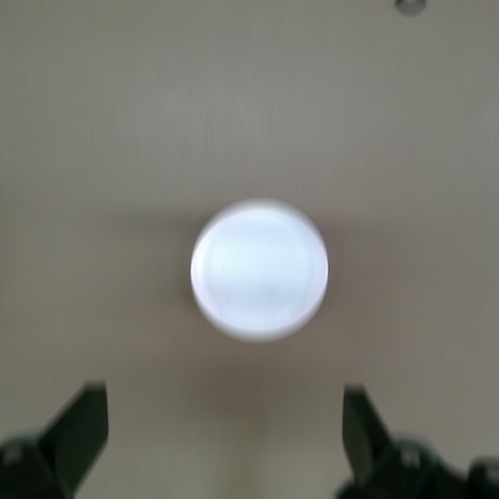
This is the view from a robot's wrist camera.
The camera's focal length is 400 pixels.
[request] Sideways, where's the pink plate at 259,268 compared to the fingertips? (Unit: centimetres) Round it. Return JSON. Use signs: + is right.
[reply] {"right_cm": 2}
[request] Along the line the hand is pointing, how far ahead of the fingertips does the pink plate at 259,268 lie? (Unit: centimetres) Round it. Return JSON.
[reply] {"value_cm": 39}
